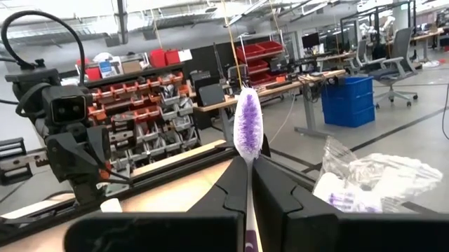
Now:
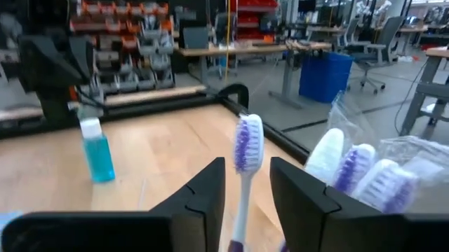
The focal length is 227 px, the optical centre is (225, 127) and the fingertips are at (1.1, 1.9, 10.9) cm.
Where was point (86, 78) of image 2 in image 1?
[102, 163]
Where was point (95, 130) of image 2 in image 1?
[113, 208]
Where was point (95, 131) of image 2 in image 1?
[113, 209]
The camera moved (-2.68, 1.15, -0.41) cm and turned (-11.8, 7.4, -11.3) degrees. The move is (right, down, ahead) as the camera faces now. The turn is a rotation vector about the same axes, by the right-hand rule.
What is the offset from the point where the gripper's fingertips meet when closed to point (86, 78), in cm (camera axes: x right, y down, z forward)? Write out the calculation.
In image 1: (102, 163)
Lens distortion: small
With the camera's turn undone = (102, 163) rotated by (11.8, -7.4, 11.3) degrees = (61, 87)
Shift in x = 61 - 86 = -25 px
Pixels from centre = 61 - 225 = -164 px
Depth = (focal length * move right - pixels from centre * move ahead) / shift = (227 * (-2.68) - (-164) * (-0.41)) / (-25) = (-608.36 - 67.24) / (-25) = -675.6 / (-25) = 27.0 cm
Right of the camera ≈ -16.7 cm
Down from the camera ≈ -5.8 cm
From the fingertips = (right, down, depth) - fingertips = (-16.7, -5.8, 27.0) - (1.1, 1.9, 10.9) = (-17.8, -7.7, 16.1) cm
Would the fingertips close on that exact spot? no
